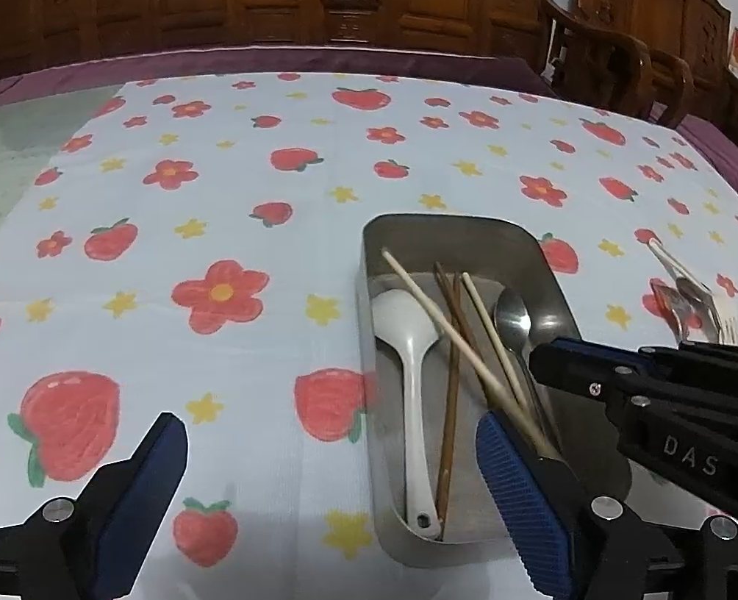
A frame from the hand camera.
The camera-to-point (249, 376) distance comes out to 26.3 centimetres.
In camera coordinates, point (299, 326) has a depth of 29.4 centimetres.
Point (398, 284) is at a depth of 32.5 centimetres.
